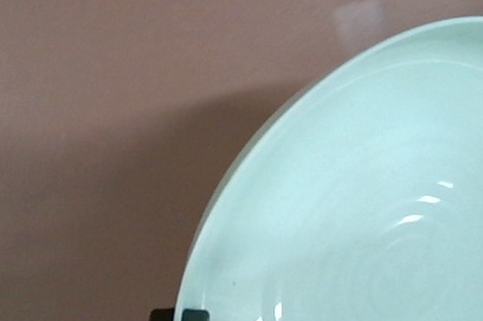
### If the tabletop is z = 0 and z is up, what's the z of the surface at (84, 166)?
0 centimetres

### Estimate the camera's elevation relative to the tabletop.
27 centimetres

